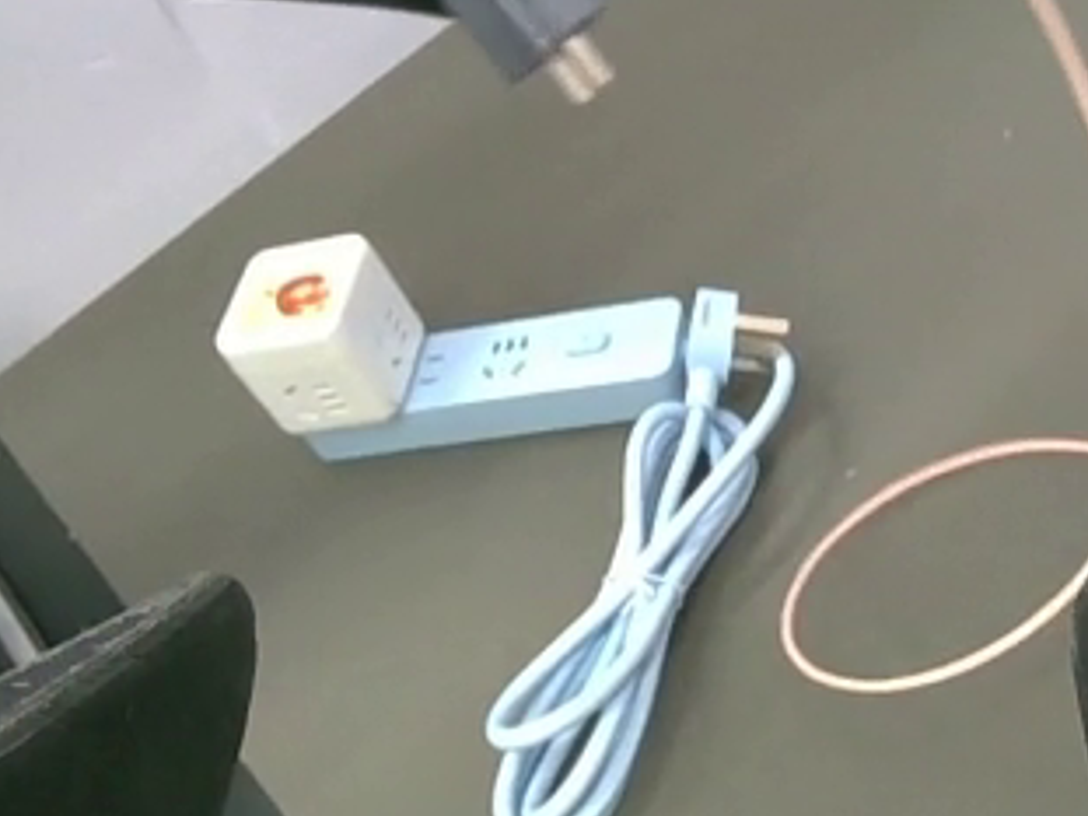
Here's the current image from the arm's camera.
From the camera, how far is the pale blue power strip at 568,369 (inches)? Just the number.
21.5
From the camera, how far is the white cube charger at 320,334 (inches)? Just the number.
20.4
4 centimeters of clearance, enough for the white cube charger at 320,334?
Nope
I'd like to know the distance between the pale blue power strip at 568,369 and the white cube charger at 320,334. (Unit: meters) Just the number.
0.096
